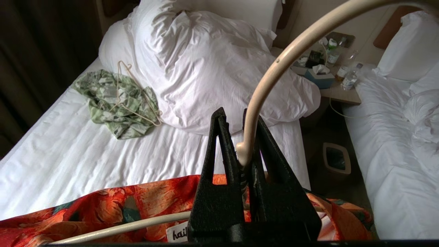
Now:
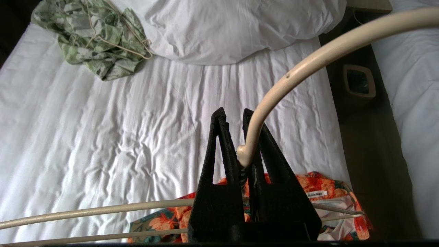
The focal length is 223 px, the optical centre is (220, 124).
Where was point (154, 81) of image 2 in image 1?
[159, 144]
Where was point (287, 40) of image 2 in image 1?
[271, 121]
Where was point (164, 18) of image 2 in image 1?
[175, 97]
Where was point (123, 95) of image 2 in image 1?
[132, 153]
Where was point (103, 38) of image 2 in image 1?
[124, 105]
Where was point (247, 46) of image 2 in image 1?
[238, 124]
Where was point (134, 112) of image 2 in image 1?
[139, 168]
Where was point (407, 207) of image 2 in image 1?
out of view
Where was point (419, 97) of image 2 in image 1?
[384, 178]
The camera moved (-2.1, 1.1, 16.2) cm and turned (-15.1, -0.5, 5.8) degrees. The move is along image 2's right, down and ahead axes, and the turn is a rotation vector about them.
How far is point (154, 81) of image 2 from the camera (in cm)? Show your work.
In image 1: (159, 144)
Lens distortion: small
Without the rotation = (159, 144) rotated by (15.1, 0.5, -5.8) degrees = (160, 91)
Shift in y = 91 - 81 = 10 px
Pixels from centre = 91 - 124 = -33 px
Depth = (focal length * move down - pixels from centre * move ahead) / shift = (223 * 1.1 - (-33) * 16.2) / 10 = (245.3 - (-534.6)) / 10 = 779.9 / 10 = 78.0 cm
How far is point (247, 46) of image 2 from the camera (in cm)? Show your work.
In image 1: (238, 124)
Lens distortion: small
Without the rotation = (238, 124) rotated by (15.1, 0.5, -5.8) degrees = (238, 62)
Shift in y = 62 - 46 = 16 px
Pixels from centre = 62 - 124 = -62 px
Depth = (focal length * move down - pixels from centre * move ahead) / shift = (223 * 1.1 - (-62) * 16.2) / 16 = (245.3 - (-1004.4)) / 16 = 1249.7 / 16 = 78.1 cm
